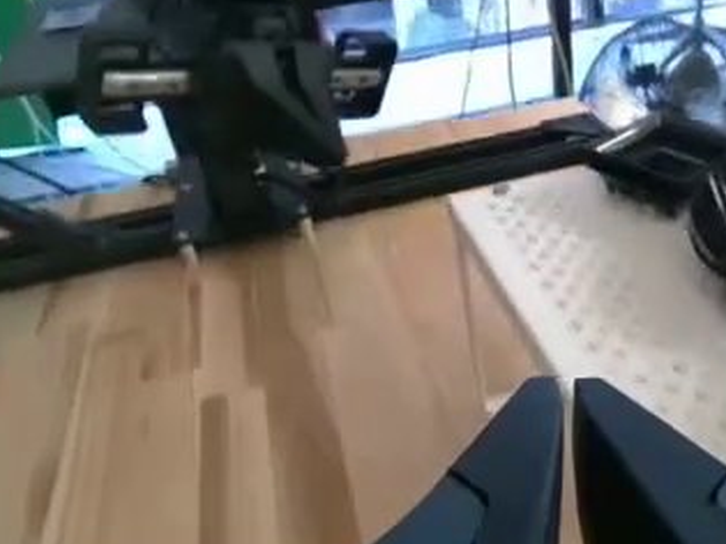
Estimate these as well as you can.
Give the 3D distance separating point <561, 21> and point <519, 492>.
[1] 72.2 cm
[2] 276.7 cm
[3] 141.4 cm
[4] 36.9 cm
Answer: 2
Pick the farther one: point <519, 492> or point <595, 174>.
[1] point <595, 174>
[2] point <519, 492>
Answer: 1
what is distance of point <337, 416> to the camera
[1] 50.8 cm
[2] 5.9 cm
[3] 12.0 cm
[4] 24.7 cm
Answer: 1
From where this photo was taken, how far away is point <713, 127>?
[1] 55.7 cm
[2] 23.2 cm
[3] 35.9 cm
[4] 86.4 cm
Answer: 3
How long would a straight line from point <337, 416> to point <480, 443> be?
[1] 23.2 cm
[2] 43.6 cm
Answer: 2
